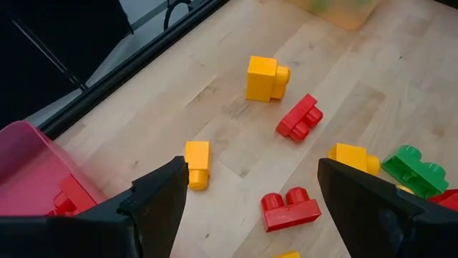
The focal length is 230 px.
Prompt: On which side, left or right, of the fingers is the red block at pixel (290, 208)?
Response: Right

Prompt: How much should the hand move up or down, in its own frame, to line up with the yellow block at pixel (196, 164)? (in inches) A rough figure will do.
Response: Down by 3in

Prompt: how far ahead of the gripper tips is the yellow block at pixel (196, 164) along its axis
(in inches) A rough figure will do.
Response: 6in

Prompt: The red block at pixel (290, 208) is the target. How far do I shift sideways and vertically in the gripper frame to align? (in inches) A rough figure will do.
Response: Right by 2in, down by 5in

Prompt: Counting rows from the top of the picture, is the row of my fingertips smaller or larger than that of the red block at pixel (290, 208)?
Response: Smaller

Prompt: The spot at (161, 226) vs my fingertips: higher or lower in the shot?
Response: Lower

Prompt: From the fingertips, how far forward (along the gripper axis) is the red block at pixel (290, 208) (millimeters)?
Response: 125mm

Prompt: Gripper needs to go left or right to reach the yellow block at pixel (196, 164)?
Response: Left

